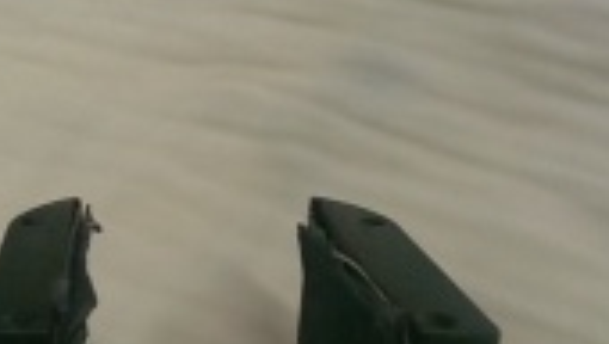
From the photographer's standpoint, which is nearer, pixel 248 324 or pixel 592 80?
pixel 248 324

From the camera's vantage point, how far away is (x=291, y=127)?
0.154 m

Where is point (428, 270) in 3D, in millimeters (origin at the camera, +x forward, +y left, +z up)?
(87, -12, -11)

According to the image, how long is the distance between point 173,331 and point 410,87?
6.7 cm

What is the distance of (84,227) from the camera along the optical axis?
3.73 inches

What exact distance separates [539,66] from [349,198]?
49 mm

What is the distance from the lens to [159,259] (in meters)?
0.138

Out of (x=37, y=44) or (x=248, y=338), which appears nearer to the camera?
(x=248, y=338)

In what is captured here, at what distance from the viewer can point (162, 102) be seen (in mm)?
157

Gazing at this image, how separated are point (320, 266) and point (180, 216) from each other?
2.17 inches

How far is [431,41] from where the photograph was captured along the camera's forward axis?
169 millimetres

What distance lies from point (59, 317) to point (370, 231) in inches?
1.57

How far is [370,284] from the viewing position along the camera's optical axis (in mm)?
84

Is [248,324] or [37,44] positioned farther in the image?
[37,44]

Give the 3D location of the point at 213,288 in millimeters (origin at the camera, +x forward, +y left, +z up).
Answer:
(137, 16, -21)

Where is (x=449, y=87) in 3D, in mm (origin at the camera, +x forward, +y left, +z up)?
(162, -27, 16)

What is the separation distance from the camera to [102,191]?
144mm

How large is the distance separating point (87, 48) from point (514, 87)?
0.282ft

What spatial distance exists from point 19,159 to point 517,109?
0.096 meters

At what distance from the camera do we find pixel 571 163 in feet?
0.506

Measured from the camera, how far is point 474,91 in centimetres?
16.2
